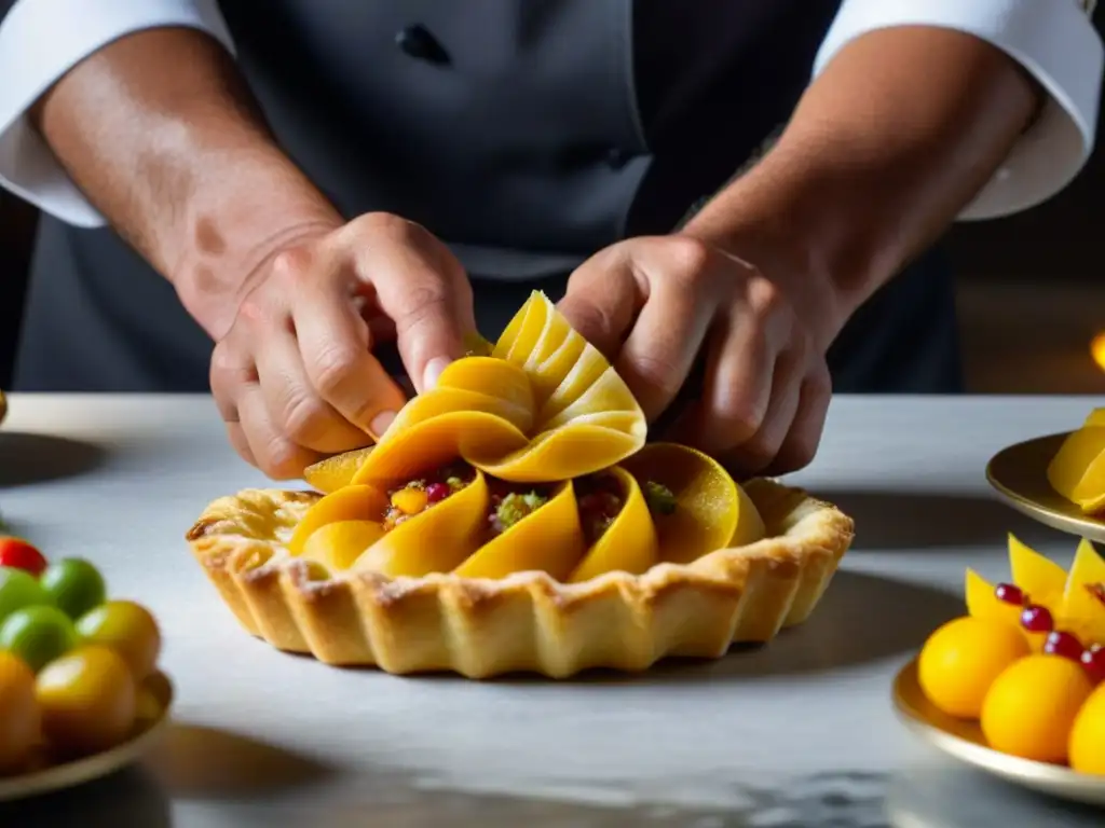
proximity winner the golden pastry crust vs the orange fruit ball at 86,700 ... the orange fruit ball
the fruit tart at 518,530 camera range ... 892 millimeters
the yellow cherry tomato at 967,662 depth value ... 780 millimeters
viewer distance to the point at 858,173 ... 1239 millimeters
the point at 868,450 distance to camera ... 1210 millimeters
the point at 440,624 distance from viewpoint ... 875 millimeters
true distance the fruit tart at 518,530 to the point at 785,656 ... 107 millimeters
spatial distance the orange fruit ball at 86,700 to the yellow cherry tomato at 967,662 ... 269 millimeters
